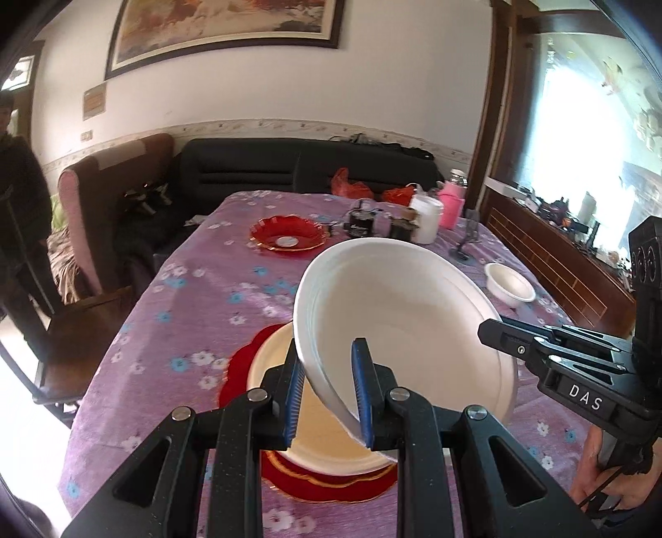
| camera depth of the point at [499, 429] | 2.1 inches |
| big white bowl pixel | [409, 323] |
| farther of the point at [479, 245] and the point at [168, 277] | the point at [479, 245] |
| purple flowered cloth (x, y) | [198, 298] |
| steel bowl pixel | no steel bowl in this image |
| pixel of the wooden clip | not in view |
